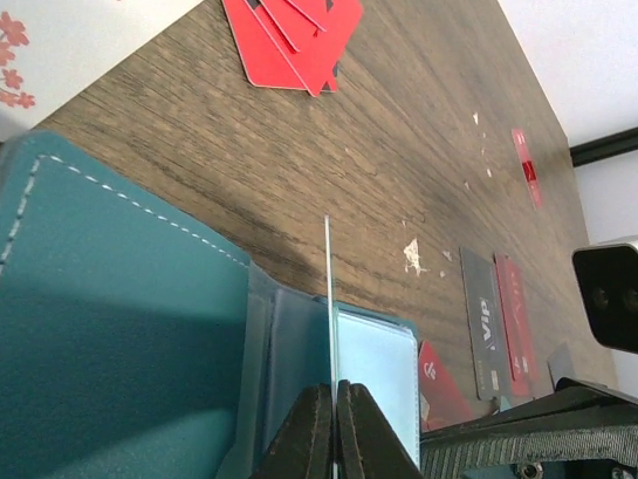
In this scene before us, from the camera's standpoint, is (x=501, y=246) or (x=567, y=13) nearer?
(x=501, y=246)

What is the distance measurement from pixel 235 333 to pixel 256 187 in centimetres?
4.9

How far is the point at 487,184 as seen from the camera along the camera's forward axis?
341mm

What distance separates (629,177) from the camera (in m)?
0.787

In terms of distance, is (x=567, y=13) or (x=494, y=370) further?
(x=567, y=13)

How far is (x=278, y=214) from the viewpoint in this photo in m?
0.144

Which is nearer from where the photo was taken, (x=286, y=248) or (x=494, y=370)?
(x=286, y=248)

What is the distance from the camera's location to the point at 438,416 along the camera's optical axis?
0.195 metres

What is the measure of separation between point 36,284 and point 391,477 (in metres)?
0.057

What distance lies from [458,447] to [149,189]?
4.89 inches

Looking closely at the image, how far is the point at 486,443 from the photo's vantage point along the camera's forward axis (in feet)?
0.483

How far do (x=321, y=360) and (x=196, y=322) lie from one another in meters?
0.036

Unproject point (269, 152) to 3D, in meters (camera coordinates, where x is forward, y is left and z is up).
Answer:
(0.148, 0.016, 0.028)

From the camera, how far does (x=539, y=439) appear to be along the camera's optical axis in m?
0.144

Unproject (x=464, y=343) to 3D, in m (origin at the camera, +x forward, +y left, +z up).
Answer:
(0.236, -0.076, -0.054)

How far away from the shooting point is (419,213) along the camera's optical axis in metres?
0.230

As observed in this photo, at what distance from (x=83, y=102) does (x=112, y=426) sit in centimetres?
6.9

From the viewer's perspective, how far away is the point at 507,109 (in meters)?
0.465

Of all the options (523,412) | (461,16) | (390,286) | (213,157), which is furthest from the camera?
(461,16)

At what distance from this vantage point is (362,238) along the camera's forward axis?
18.1cm

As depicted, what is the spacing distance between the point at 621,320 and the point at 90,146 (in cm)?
18.5

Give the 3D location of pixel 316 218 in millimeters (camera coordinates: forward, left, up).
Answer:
(160, 1, 7)

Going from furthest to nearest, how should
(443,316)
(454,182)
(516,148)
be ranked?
(516,148) > (454,182) > (443,316)
